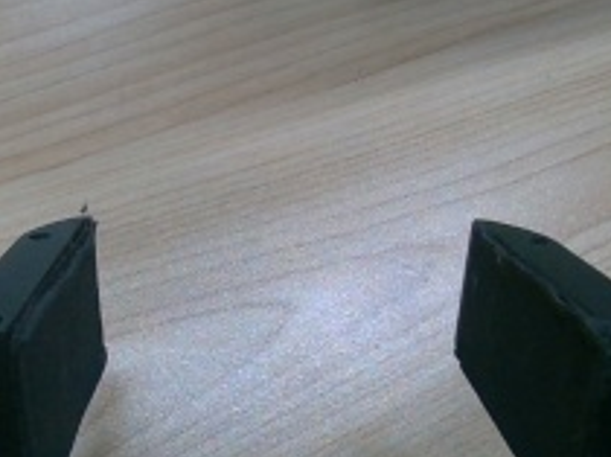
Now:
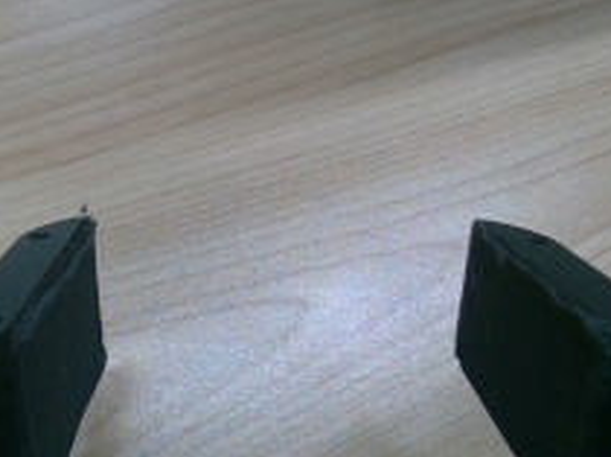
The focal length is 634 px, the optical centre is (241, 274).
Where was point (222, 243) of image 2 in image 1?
[206, 246]
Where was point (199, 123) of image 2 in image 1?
[183, 127]
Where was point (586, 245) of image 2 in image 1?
[571, 245]
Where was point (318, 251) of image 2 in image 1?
[302, 254]
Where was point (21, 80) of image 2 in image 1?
[6, 85]
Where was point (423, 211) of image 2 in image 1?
[407, 212]
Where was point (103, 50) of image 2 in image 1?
[87, 55]
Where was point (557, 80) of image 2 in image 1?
[542, 79]
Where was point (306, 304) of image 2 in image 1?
[290, 307]
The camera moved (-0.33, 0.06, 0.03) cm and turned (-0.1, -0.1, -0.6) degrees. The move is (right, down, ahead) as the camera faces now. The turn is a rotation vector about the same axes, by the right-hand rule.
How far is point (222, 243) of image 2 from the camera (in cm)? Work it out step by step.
Match in image 1: (206, 246)
Lens distortion: small
Without the rotation = (206, 246) rotated by (0.1, 0.1, 0.6) degrees = (207, 245)
Disparity in x = 207 - 222 = -15 px
Pixels from centre = 207 - 241 = -34 px
Depth = (focal length * move right - pixels from centre * move ahead) / disparity = (634 * (-0.33) - (-34) * 0.03) / (-15) = (-209.22 - (-1.02)) / (-15) = -208.2 / (-15) = 13.9 cm
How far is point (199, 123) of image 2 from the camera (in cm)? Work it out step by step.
Match in image 1: (183, 127)
Lens distortion: small
Without the rotation = (183, 127) rotated by (0.1, 0.1, 0.6) degrees = (186, 125)
Disparity in x = 186 - 199 = -13 px
Pixels from centre = 186 - 241 = -55 px
Depth = (focal length * move right - pixels from centre * move ahead) / disparity = (634 * (-0.33) - (-55) * 0.03) / (-13) = (-209.22 - (-1.65)) / (-13) = -207.57 / (-13) = 16.0 cm
